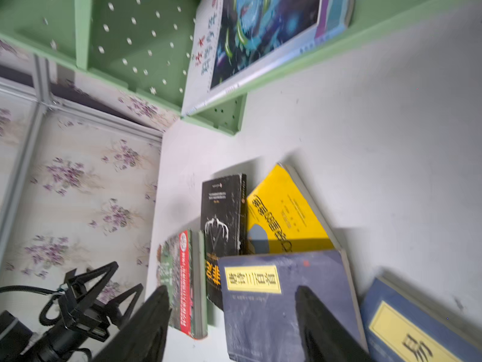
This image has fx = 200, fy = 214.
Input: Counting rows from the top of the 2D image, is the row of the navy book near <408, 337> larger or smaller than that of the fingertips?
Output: Larger.
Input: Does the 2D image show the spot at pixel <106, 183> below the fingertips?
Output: No.
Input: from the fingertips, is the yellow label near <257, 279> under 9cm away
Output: No.
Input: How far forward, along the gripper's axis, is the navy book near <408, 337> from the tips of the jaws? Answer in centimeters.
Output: 3.6cm.
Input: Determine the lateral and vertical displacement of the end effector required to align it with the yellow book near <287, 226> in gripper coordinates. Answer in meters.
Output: Right by 0.079m and down by 0.087m.
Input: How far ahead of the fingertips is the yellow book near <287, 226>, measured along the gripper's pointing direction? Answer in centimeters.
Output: 16.0cm.
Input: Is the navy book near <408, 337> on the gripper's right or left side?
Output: Right.
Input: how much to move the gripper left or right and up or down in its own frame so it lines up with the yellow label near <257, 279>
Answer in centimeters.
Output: Right by 3.8cm and down by 14.5cm.
